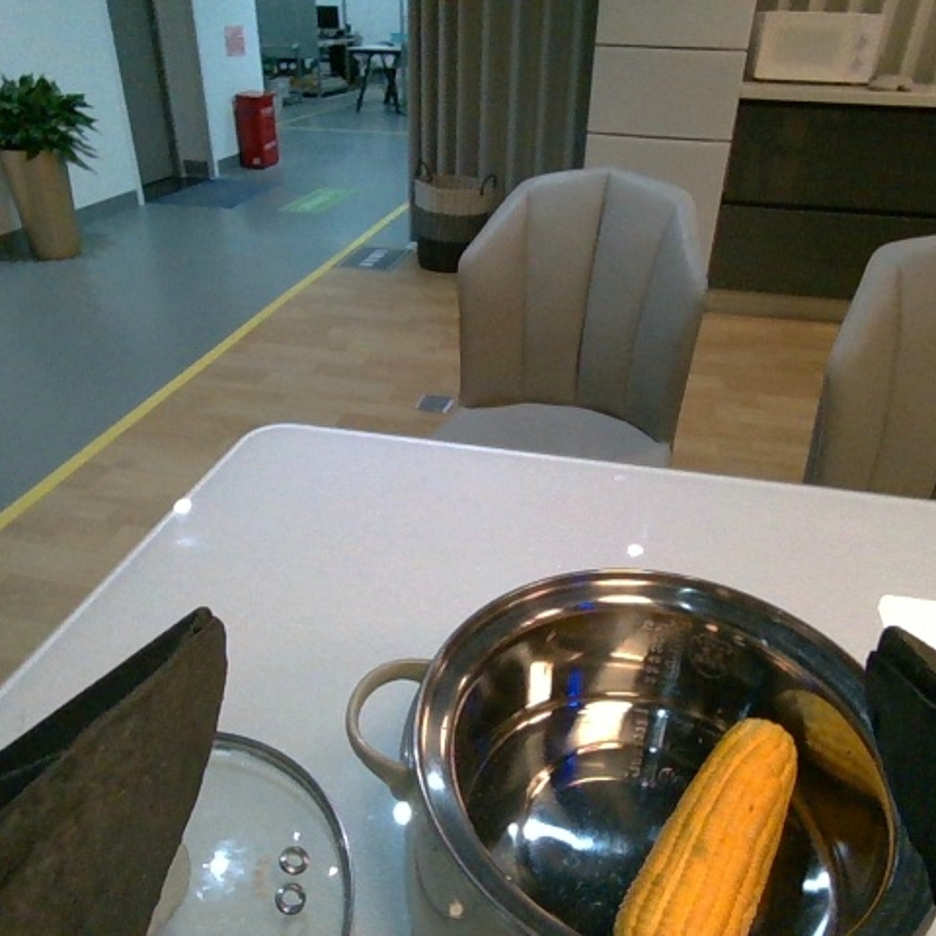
Query: In this image, how far are the gripper's fingertips from the corn seen at x=701, y=878?
Result: Looks like 26.2 cm.
Query: up or down in the cam view to aim at the pot seen at x=566, y=712
Result: The gripper should go down.
Query: Is the pot seen at x=566, y=712 leftward or rightward of the gripper?
Result: My answer: right.
Query: Depth reading at the pot seen at x=566, y=712?
Result: Looks like 45.4 cm.
